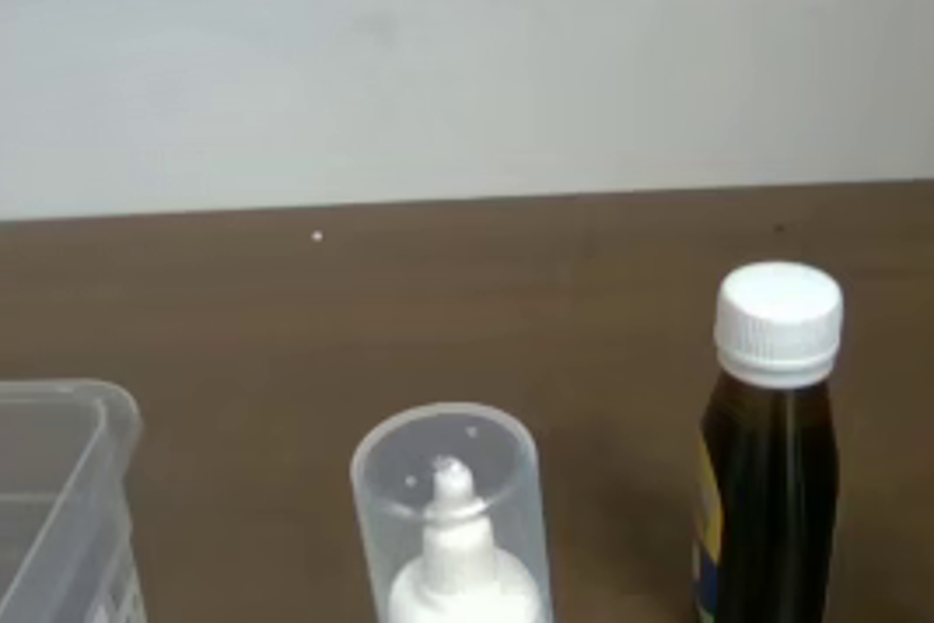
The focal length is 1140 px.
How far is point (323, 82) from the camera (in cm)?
60.8
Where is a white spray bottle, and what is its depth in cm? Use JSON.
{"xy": [446, 463], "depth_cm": 18.3}
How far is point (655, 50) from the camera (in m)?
0.590
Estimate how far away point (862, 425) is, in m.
0.420
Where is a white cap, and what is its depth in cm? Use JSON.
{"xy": [781, 309], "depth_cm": 27.4}
